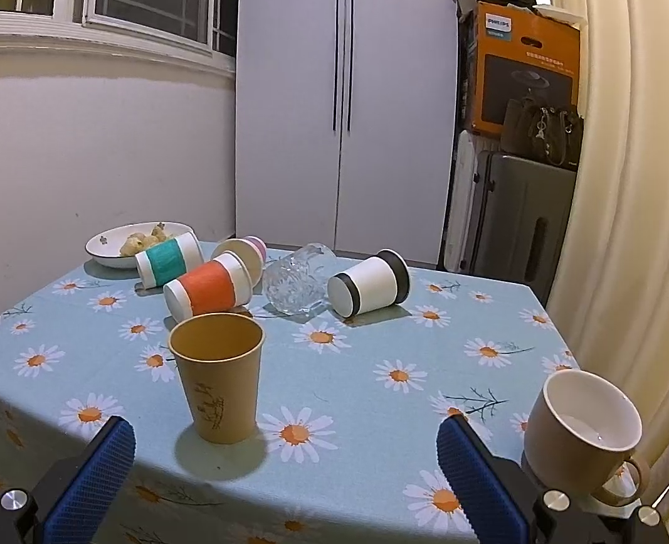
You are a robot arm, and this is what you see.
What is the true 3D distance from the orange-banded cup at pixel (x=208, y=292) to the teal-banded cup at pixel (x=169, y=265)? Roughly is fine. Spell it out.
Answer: one hundred twenty-two millimetres
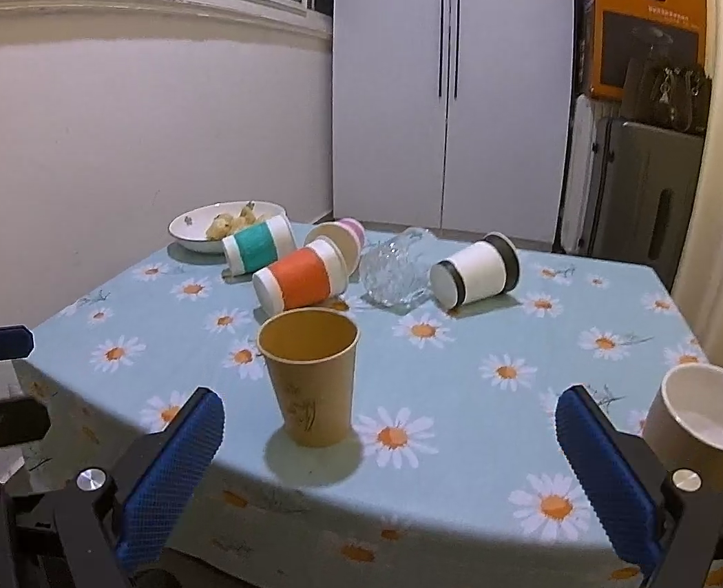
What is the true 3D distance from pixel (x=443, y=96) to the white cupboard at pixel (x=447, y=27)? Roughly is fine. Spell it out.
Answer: two hundred ninety-seven millimetres
